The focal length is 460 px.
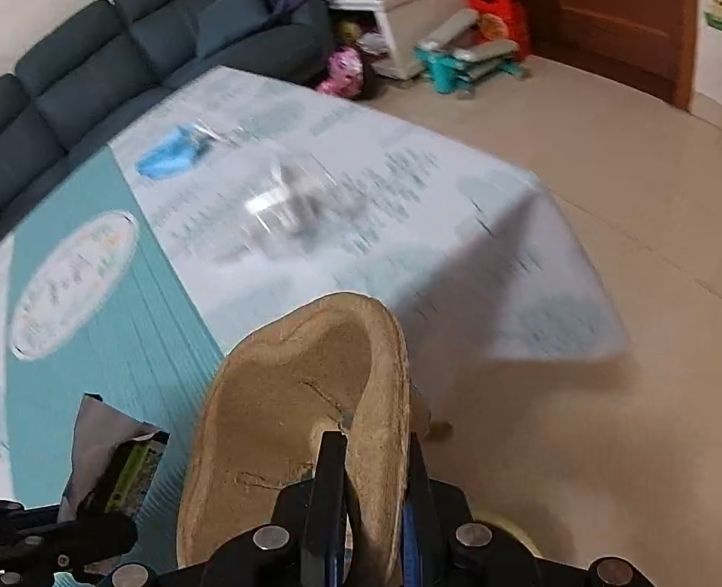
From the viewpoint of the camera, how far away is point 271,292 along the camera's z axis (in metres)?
0.308

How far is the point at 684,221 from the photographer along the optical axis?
42.82 inches

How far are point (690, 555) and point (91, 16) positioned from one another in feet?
9.582

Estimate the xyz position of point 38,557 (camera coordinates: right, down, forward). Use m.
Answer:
(-0.098, 0.076, 0.094)

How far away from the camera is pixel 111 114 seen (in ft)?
5.982

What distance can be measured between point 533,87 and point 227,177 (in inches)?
65.38

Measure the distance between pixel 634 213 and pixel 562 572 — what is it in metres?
1.352

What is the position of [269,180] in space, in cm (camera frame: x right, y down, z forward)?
(-8.2, -10.3, 40.1)

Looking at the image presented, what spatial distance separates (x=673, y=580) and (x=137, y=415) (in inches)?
37.58

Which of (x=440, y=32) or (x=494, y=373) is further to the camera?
(x=440, y=32)

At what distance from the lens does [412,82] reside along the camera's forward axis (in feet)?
6.188

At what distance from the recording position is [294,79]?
5.948ft

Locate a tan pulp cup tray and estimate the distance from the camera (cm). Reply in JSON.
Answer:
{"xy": [294, 414], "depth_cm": 15.0}

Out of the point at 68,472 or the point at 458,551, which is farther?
the point at 68,472

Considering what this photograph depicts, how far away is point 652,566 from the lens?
0.637 metres

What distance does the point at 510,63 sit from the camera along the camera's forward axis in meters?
1.754

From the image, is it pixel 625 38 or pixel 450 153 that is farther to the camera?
pixel 625 38

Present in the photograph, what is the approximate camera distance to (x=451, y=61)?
1636mm
